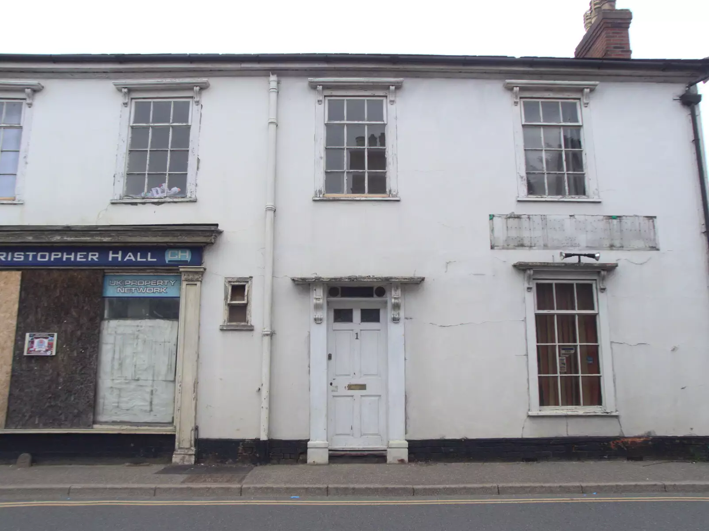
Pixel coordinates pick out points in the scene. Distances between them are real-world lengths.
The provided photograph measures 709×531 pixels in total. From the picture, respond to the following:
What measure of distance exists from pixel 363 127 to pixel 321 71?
1179mm

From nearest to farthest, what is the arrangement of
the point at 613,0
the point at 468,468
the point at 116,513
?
1. the point at 116,513
2. the point at 468,468
3. the point at 613,0

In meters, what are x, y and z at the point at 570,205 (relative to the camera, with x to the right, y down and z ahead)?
(3.56, -0.99, 8.38)

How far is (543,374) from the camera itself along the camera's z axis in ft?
26.6

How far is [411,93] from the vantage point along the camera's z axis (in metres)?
8.63

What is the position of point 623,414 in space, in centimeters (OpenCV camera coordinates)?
(418, 232, 792)

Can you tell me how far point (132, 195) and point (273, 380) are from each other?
3857 millimetres

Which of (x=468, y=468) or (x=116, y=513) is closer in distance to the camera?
(x=116, y=513)

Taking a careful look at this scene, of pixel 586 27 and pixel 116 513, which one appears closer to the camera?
pixel 116 513

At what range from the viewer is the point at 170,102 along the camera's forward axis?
8.71 metres

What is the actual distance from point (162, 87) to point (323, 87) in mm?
2728

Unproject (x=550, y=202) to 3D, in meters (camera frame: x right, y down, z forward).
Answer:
(3.22, -1.04, 8.38)

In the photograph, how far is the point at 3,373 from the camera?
26.2 feet

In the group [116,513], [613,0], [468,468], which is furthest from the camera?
[613,0]

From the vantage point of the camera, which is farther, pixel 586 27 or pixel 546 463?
pixel 586 27

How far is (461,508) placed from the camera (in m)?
5.84

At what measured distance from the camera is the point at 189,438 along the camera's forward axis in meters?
7.69

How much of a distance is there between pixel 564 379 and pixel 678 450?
6.49ft

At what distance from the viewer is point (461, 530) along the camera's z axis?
511cm

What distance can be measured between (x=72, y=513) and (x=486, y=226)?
6.83 metres

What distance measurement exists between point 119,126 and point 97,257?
2270 mm

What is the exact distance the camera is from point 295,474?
279 inches

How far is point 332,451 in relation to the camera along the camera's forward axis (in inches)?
306
